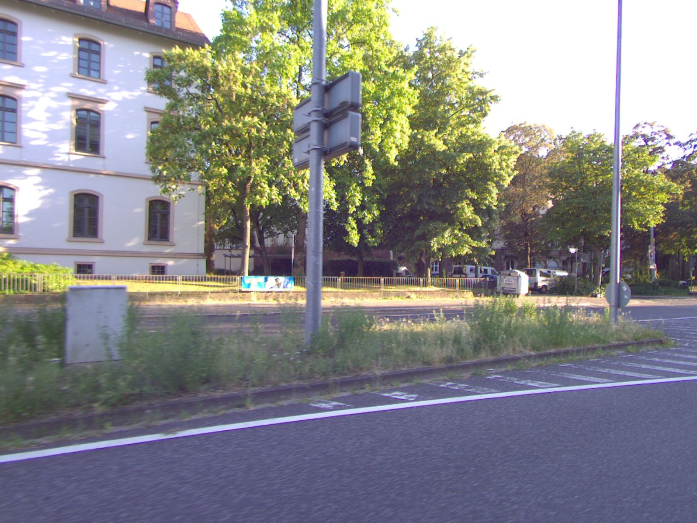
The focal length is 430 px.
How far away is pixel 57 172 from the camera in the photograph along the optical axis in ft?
69.5

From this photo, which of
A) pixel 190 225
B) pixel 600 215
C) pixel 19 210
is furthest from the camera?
pixel 600 215

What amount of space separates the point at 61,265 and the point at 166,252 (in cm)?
569

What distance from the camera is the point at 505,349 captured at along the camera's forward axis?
6805 millimetres

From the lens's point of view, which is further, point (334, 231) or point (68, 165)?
point (334, 231)

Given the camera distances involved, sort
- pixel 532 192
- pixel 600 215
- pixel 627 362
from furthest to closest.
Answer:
pixel 532 192
pixel 600 215
pixel 627 362

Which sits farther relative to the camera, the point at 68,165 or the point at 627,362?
the point at 68,165

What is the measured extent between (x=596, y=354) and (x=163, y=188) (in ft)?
59.6

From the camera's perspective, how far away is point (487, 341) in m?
6.83

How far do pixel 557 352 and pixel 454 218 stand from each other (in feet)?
62.1

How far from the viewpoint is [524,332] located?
25.0 ft

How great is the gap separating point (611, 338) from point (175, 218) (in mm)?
21800

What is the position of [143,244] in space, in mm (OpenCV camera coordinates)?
(-11051, -897, 23114)

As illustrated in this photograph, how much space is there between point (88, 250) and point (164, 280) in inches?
191

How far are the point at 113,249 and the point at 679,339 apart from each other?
2342 centimetres

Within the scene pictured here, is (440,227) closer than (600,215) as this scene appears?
Yes

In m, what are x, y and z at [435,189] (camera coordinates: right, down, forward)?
(5.29, -4.19, 26.05)

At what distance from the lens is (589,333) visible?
8111mm

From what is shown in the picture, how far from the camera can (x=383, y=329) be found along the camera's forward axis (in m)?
6.65

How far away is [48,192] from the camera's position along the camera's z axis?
68.9ft

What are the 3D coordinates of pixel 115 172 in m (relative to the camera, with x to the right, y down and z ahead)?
(-12.22, -4.49, 22.47)

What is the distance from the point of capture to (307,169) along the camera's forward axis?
6482 mm

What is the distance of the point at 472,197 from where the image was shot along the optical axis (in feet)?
88.5
